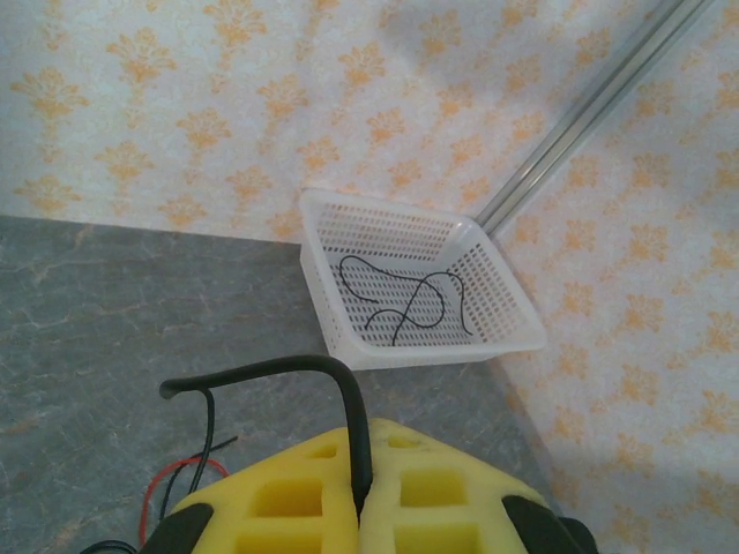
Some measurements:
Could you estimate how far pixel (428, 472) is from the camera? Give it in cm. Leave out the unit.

7.1

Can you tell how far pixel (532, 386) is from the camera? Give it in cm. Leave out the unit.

72.7

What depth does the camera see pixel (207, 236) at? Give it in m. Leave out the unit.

0.620

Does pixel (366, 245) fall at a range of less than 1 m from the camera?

Yes.

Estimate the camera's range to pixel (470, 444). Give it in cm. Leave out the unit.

60.2

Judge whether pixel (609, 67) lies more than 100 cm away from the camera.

No.

